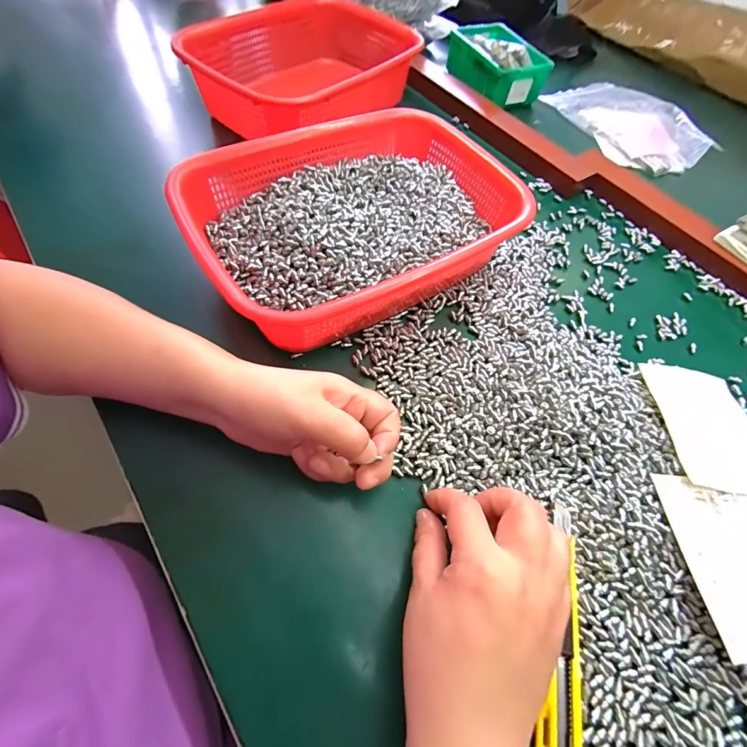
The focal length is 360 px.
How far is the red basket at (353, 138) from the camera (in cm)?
33.7
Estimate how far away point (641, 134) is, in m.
0.525
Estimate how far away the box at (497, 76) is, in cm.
55.8
